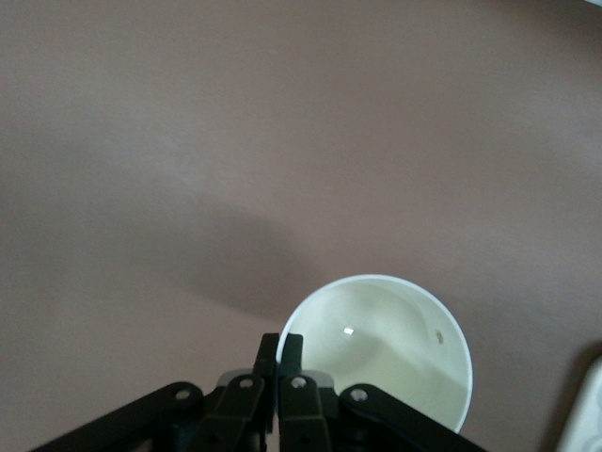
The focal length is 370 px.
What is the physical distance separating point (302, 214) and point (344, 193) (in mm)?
37

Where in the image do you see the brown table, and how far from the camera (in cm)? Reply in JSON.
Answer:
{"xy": [236, 141], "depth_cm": 29.3}

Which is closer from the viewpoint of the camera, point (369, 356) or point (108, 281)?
point (369, 356)

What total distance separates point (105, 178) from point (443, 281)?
287 millimetres

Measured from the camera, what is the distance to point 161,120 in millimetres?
297

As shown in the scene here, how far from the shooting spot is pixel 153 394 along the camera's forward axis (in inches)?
4.37

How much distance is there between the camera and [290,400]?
10.8 centimetres

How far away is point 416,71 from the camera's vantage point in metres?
0.282

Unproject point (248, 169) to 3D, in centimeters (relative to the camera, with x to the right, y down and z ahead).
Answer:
(-4.4, -4.9, 29.3)

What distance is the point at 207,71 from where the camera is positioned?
0.293 metres

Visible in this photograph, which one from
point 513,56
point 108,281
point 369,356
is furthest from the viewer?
point 108,281

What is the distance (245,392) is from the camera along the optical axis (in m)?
0.113

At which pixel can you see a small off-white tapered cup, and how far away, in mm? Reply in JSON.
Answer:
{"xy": [381, 344], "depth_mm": 197}

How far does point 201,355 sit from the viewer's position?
30.0cm

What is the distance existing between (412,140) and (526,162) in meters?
0.088

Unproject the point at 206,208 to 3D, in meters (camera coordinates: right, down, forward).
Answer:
(-0.079, -0.017, 0.297)

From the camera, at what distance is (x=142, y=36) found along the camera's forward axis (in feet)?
0.972

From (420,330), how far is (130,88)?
11.29 inches
